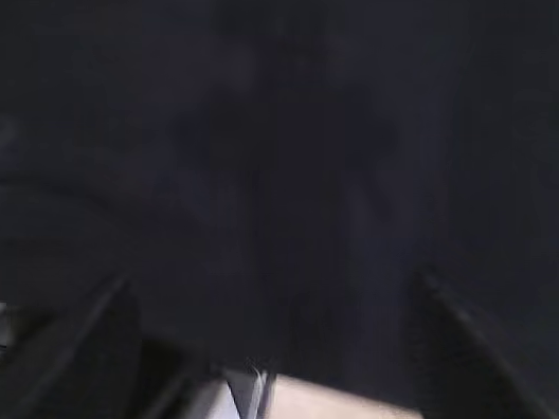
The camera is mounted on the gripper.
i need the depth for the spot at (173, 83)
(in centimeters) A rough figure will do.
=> 34 cm.
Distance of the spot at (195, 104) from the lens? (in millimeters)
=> 342 mm.
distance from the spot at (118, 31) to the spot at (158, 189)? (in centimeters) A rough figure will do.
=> 11 cm.
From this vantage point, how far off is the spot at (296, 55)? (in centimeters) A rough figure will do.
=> 34 cm.
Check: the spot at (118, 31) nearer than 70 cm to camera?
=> Yes.
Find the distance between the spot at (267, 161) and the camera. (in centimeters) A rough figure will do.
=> 34 cm.
